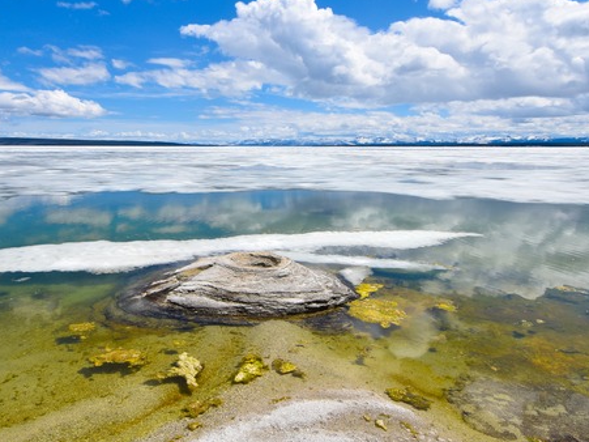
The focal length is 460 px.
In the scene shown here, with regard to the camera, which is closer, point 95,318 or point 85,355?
point 85,355

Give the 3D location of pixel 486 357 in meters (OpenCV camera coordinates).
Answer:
(3.90, 2.83, 9.83)

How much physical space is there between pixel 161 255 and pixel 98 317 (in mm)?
5288

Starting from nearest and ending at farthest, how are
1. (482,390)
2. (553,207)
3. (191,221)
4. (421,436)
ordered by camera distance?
1. (421,436)
2. (482,390)
3. (191,221)
4. (553,207)

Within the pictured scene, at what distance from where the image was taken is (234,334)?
1043 cm

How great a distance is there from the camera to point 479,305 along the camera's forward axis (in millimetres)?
12720

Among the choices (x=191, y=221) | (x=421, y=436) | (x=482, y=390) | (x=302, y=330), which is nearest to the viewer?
(x=421, y=436)

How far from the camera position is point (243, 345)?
386 inches

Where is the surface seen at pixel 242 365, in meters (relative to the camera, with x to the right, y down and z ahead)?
(-1.04, 2.83, 8.83)

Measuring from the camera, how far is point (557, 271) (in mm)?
16039

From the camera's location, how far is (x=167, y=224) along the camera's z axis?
22.4 m

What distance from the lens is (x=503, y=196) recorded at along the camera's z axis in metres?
34.2

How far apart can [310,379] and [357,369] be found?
1.10 meters

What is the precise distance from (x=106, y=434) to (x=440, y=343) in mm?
7095

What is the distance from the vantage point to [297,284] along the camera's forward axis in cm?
1228

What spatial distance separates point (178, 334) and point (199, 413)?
10.7 ft

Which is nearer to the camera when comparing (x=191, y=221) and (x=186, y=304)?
(x=186, y=304)

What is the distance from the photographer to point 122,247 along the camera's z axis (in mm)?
17155

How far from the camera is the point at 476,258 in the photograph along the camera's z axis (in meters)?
17.3

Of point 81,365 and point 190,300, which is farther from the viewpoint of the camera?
point 190,300

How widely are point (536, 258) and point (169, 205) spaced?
19.8 metres

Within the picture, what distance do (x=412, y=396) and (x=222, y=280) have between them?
588 cm

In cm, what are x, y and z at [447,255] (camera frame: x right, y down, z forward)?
(552, 131, 1753)
